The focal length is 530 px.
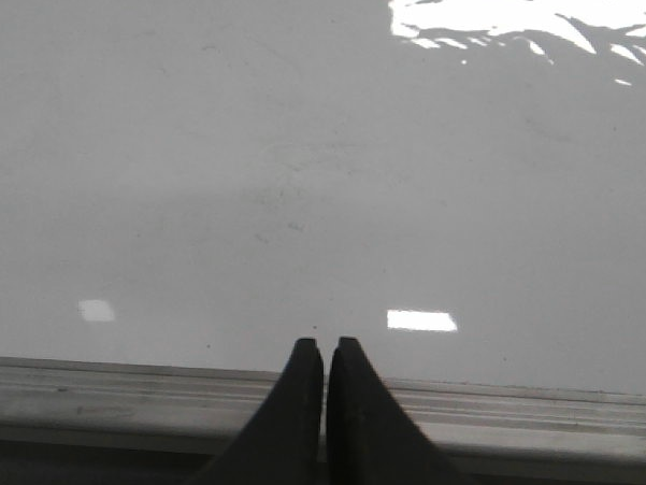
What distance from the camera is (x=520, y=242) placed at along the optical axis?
0.18 m

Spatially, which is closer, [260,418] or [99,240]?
[260,418]

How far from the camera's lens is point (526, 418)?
0.17m

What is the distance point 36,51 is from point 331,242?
4.96 inches

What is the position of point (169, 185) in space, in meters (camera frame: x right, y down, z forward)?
(-0.054, -0.020, 0.185)

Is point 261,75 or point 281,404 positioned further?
point 261,75

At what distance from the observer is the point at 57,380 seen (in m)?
0.18

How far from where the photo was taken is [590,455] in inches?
6.43

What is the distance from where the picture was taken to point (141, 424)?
17.1 centimetres

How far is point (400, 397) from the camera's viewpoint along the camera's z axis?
0.17 m

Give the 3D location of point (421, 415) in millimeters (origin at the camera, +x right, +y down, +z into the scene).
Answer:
(32, 55, 173)

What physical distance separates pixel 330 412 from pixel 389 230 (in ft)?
0.29

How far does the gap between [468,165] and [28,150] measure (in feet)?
0.51

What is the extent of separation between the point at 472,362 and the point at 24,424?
145 mm

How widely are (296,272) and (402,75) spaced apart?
0.08 metres

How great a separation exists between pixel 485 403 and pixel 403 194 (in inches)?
2.90

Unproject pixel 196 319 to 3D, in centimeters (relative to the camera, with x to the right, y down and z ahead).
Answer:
(-4.3, 2.6, 18.2)

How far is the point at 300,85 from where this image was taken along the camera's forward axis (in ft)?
0.61

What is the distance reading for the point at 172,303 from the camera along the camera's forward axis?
18.3 centimetres

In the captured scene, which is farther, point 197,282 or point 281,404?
point 197,282

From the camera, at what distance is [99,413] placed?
172mm
